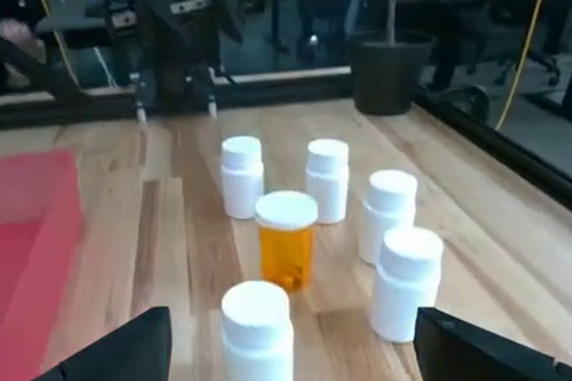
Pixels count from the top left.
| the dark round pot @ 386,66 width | 0.092 meters |
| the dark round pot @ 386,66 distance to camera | 0.618 meters |
